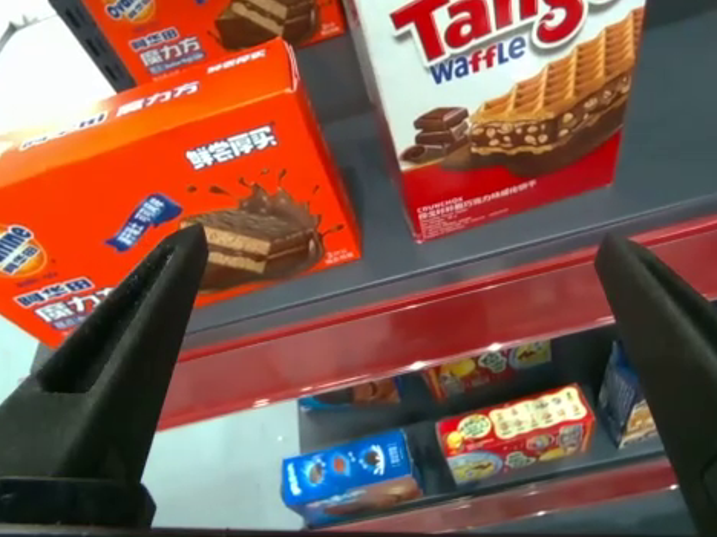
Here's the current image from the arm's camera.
Input: Which of the spot at pixel [440, 335] and the orange box at [134, 176] is at the front, depth-wise? Use a full sentence.
Output: Comparing the spot at pixel [440, 335] with the orange box at [134, 176], the nearer to the camera is the orange box at [134, 176].
Input: Report the depth value at the spot at pixel [114, 199]. Use a full sentence.
Output: Looking through the camera, the spot at pixel [114, 199] is about 7.8 inches away.
Input: The orange box at [134, 176] from the spot at pixel [412, 109], distance? Use a full sentence.
Output: The distance separating the orange box at [134, 176] and the spot at pixel [412, 109] is roughly 4.3 inches.
Input: How far is the spot at pixel [412, 109] from me, looking through this camera? Use a full sentence.
Output: The camera sees the spot at pixel [412, 109] at a depth of 7.3 inches.
Input: which is nearer, the spot at pixel [631, 149] or the spot at pixel [533, 61]
Use a full sentence.
Output: Of the spot at pixel [631, 149] and the spot at pixel [533, 61], nearest the camera position is the spot at pixel [533, 61].
Input: What distance is the spot at pixel [25, 190] from the camera at? Use a full sentence.
Output: The spot at pixel [25, 190] has a depth from the camera of 7.4 inches.
